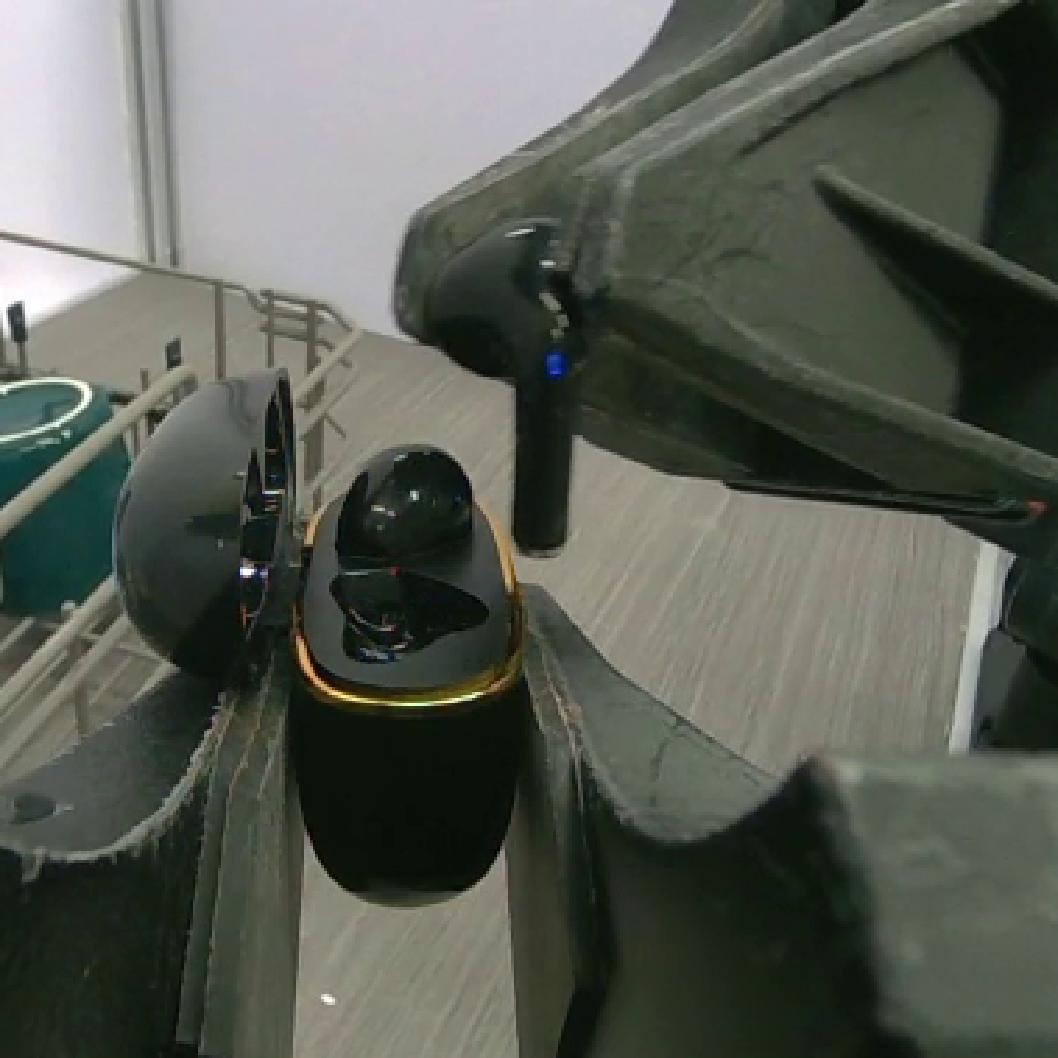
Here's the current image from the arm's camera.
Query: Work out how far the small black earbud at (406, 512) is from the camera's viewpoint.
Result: Estimated at 12 centimetres.
